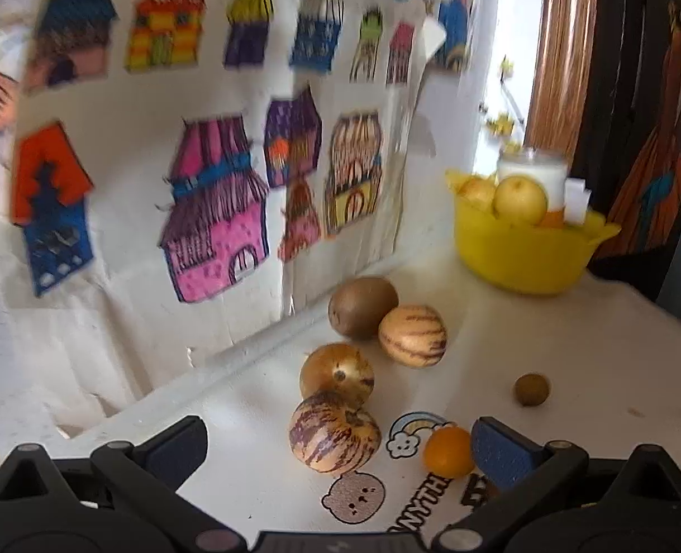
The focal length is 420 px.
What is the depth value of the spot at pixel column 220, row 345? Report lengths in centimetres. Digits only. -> 26.3
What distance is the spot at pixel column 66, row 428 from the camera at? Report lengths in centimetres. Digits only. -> 16.5
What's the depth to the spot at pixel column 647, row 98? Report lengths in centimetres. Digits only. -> 65.4
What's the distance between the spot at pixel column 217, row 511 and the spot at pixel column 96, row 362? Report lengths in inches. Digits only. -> 4.2
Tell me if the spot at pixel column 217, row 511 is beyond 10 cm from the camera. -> yes
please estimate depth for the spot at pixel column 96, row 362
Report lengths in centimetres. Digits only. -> 18.9
